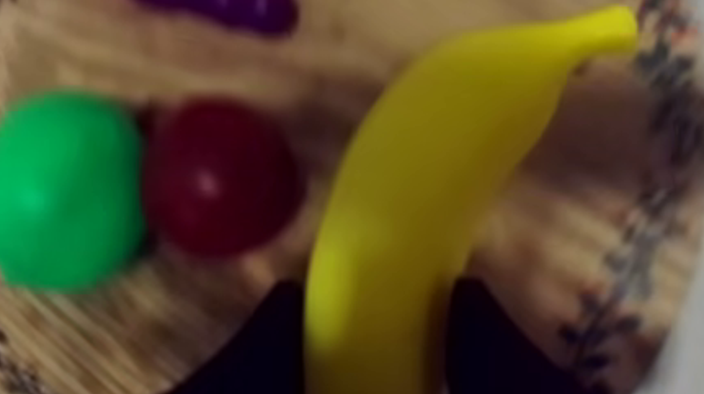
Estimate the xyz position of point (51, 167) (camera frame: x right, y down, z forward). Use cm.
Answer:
(-8.5, -0.8, 16.5)

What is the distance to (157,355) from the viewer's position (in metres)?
0.21

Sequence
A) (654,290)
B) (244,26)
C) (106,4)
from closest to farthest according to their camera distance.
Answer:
1. (654,290)
2. (244,26)
3. (106,4)

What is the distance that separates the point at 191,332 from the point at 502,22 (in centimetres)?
14.6

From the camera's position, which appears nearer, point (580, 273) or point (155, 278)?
point (580, 273)

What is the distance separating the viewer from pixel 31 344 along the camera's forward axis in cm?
22.5

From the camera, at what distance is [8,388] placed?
0.23 meters

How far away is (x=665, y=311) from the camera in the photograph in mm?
170

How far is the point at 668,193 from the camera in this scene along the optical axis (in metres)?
0.17

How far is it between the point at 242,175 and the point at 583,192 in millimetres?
99

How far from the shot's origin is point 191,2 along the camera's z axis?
0.633 feet

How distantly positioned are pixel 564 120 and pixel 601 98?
13mm

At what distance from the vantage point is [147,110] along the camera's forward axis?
0.22 metres

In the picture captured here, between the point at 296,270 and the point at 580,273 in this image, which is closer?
the point at 580,273

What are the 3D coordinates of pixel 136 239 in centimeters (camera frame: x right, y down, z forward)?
(-6.8, 1.3, 19.1)

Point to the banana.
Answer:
(440,187)

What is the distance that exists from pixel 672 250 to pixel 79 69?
22.0 centimetres

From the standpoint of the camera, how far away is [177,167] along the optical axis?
0.547 ft
